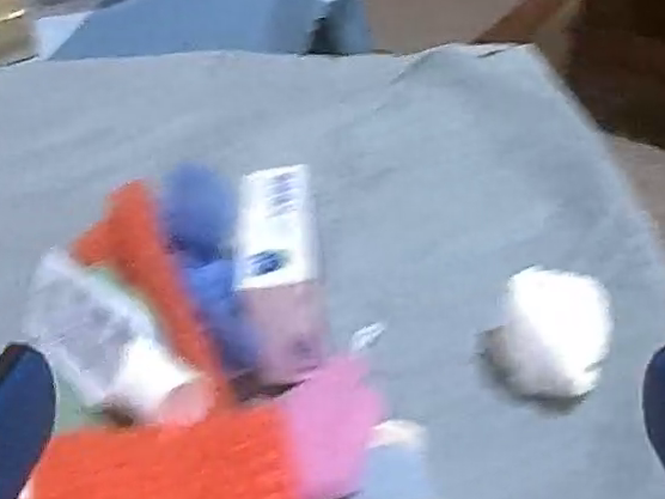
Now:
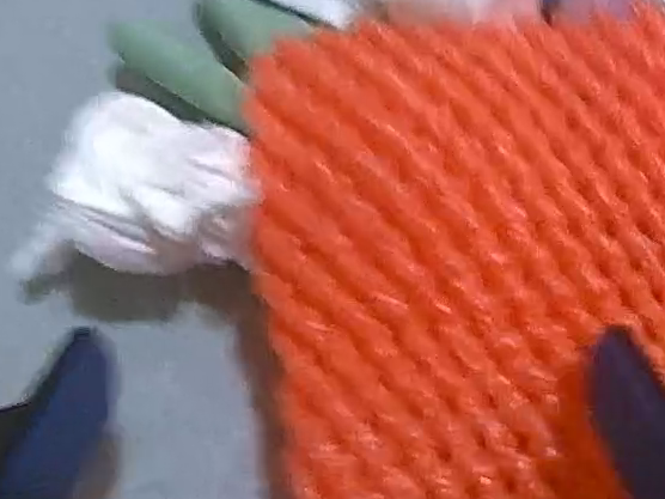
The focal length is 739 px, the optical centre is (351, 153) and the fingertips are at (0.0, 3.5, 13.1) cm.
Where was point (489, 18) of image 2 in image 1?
[169, 422]
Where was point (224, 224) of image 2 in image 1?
out of view
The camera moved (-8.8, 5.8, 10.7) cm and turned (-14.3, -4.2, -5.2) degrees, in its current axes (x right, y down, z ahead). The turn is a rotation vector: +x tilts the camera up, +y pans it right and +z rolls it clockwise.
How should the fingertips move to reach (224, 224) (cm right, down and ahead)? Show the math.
Match in image 1: out of view, so can't triangulate
Depth: about 15.0 cm
Right of the camera = (x - centre x) * depth / focal length = (224 - 351) * 15.0 / 739 = -2.6 cm
Down from the camera = (y - centre y) * depth / focal length = (224 - 153) * 15.0 / 739 = 1.4 cm
From the fingertips = (right, down, depth) - fingertips = (-2.6, 1.4, 15.0) - (0.0, 3.5, 13.1) = (-2.6, -2.1, 1.9) cm
Between the fingers? no
